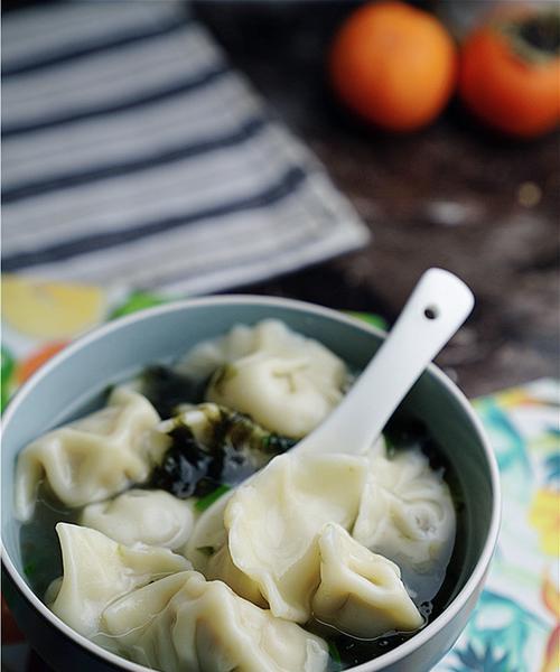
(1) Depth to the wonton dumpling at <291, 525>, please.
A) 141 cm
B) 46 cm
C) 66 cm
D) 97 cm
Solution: B
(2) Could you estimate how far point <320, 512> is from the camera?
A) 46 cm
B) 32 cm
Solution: A
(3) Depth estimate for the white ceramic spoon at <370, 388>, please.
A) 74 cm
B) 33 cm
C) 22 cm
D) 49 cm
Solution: D
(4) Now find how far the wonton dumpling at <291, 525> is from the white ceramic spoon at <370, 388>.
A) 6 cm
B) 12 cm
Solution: A
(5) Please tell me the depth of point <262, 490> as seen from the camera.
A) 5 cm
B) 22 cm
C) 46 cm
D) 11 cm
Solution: C
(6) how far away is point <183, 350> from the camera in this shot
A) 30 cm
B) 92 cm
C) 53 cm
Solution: C
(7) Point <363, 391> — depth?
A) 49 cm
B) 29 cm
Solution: A
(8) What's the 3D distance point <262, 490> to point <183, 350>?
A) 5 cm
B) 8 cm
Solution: B
